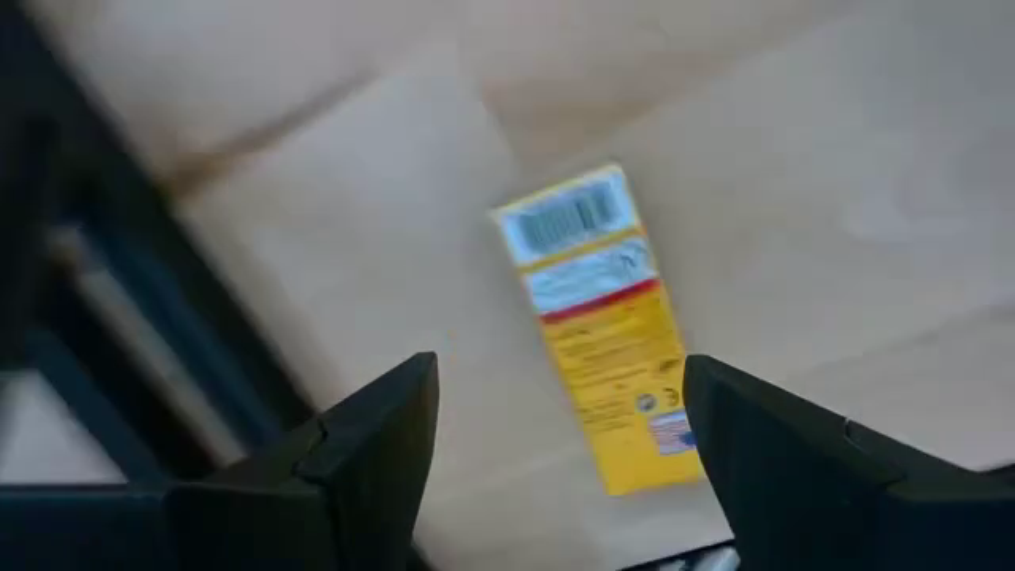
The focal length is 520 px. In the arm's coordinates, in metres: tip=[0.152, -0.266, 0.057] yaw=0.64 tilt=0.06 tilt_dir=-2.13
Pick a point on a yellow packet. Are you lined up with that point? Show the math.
Yellow packet: at (603, 325)
Going straight down, the gripper lands at: (555, 315)
Error right in the picture ≈ 0.013 m
Error up in the picture ≈ -0.002 m
Picture right, in the arm's axes = (cos(yaw), sin(yaw)) = (cos(0.64), sin(0.64)) = (0.802, 0.597)
Picture up, in the arm's axes = (-sin(yaw), cos(yaw)) = (-0.597, 0.802)
Move = error right * picture right + error up * picture up = 0.013 * (0.802, 0.597) + (-0.002) * (-0.597, 0.802) = (0.012, 0.006) m
Goal = tip + move = (0.152, -0.266) + (0.012, 0.006) = (0.164, -0.260) m
Distance to move = sqrt(0.012^2 + 0.006^2) = 0.013 m
Lined up (within 0.02 m)? 0.013 < 0.02, so yes
